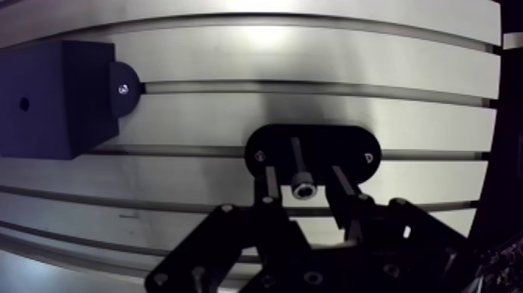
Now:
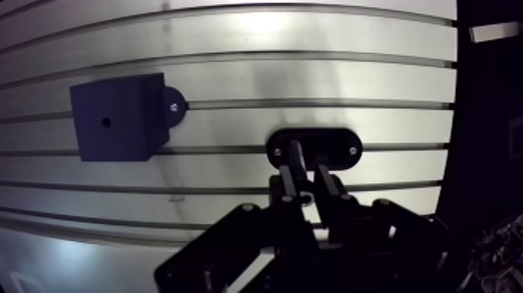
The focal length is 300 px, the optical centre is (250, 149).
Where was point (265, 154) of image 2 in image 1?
[242, 159]
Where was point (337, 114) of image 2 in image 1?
[347, 107]
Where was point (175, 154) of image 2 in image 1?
[128, 155]
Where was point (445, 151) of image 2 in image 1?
[484, 163]
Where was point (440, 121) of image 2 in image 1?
[479, 124]
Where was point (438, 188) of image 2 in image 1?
[473, 212]
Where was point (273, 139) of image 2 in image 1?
[256, 139]
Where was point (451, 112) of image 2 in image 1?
[494, 112]
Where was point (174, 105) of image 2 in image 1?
[124, 86]
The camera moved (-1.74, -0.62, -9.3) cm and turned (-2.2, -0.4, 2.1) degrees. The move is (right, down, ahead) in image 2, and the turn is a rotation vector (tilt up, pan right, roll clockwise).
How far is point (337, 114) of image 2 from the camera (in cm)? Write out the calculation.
Match in image 1: (347, 107)
Lens distortion: small
With the camera's turn undone = (347, 107) rotated by (2.2, 0.4, -2.1) degrees = (348, 91)
Shift in y = 91 - 114 = -23 px
Pixels from centre = 91 - 149 = -58 px
Depth = (focal length · move down - pixels from centre · move ahead) / shift = (300 · (-0.62) - (-58) · (-9.3)) / (-23) = (-186 - 539.4) / (-23) = -725.4 / (-23) = 31.5 cm
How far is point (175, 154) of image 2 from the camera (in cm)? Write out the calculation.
Match in image 1: (128, 155)
Lens distortion: too large to triangulate
Estimated depth ≈ 33.0 cm
